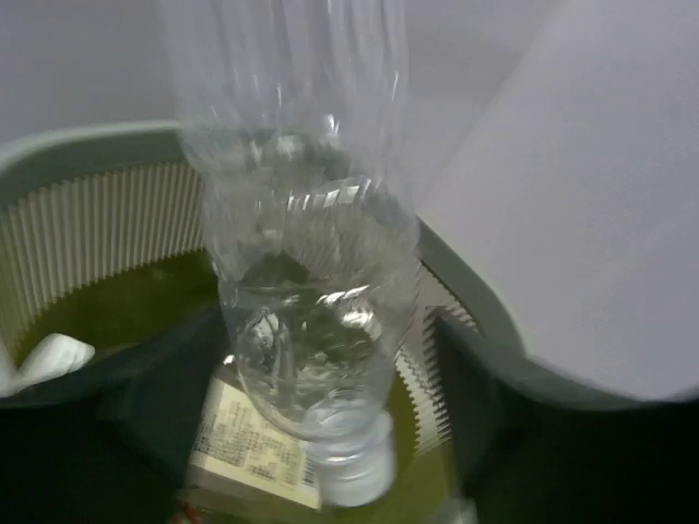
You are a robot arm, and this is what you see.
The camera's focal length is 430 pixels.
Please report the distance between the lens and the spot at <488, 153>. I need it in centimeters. Looks like 54.8 cm.
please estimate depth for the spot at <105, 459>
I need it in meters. 0.072 m or so.
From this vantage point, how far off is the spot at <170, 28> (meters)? Approximately 0.292 m.
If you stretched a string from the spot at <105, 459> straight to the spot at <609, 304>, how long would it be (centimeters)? Close to 50.5 cm.
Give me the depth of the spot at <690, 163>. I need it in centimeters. About 39.1 cm from the camera.
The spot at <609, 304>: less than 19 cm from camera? no
